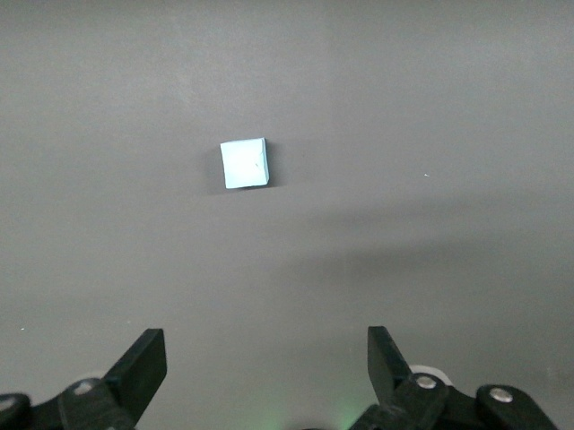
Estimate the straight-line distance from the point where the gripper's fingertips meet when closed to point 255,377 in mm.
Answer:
519

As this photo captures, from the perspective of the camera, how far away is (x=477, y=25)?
1.614 feet

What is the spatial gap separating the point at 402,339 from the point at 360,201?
0.865 ft

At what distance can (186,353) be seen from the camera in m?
0.616

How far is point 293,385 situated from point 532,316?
439 mm

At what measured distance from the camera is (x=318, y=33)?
494mm

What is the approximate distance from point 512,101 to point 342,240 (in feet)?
1.084

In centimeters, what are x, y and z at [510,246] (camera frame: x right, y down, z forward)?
(36.6, 4.6, 57.1)

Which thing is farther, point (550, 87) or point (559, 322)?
point (559, 322)

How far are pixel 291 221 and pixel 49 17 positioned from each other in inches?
17.88

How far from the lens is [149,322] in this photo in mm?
601

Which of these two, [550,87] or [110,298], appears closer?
[550,87]

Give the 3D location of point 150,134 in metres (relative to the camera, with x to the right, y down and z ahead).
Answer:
(-0.212, -0.128, 0.526)

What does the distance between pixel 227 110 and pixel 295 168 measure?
134mm

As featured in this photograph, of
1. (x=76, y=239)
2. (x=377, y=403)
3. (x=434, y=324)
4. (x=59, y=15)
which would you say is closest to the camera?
(x=59, y=15)

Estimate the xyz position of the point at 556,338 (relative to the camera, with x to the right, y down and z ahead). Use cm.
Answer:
(47.3, 21.2, 61.2)

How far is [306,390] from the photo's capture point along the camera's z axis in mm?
635

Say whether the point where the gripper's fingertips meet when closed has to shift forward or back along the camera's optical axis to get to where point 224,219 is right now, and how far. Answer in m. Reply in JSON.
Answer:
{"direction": "forward", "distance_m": 0.394}

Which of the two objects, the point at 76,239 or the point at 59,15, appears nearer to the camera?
the point at 59,15

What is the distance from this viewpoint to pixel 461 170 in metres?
0.541

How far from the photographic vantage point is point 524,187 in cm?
54.8

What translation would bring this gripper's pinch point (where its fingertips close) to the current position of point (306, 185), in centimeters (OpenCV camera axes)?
(3.6, -11.4, 38.2)

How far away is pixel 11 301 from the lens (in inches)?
23.25

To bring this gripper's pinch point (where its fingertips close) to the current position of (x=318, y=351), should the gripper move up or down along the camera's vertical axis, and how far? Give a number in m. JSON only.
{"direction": "down", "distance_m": 0.174}

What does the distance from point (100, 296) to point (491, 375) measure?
708mm

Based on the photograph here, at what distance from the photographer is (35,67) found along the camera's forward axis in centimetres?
50.3

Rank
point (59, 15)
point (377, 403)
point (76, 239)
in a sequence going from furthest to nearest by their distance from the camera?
point (377, 403) > point (76, 239) > point (59, 15)
